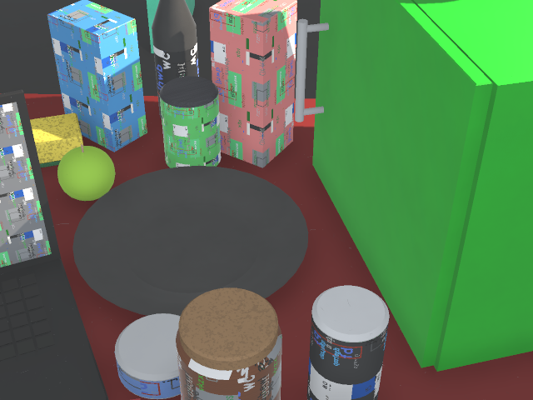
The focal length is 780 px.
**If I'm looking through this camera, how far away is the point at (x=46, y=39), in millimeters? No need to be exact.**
The camera is 3026 mm from the point at (x=46, y=39).

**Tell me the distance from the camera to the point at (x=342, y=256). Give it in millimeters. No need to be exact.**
Approximately 903 mm.

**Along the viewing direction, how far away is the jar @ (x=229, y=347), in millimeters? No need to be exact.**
It's roughly 618 mm from the lens.

